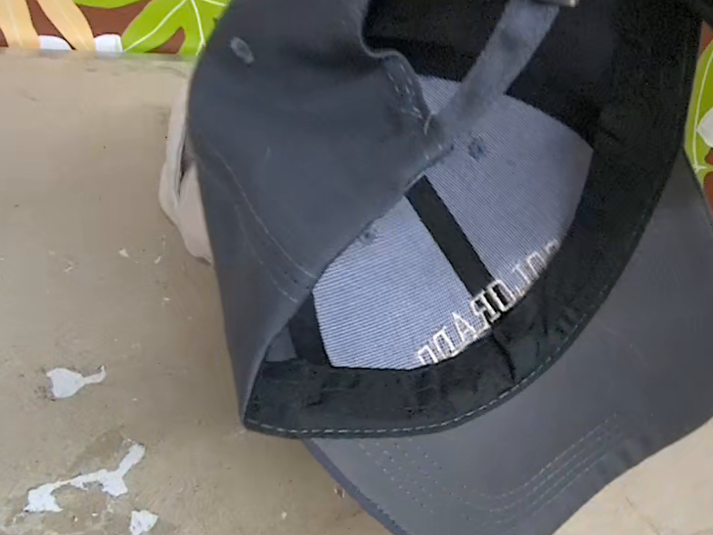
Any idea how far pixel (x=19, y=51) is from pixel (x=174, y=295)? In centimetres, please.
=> about 31.4 centimetres
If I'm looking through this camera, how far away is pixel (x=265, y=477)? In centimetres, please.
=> about 40.5 centimetres
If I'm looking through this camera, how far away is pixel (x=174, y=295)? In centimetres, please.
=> about 49.2 centimetres
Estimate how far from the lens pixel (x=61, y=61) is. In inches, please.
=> about 25.6 inches
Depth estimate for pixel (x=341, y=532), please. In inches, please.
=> about 15.4 inches
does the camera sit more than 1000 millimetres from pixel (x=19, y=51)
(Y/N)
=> N
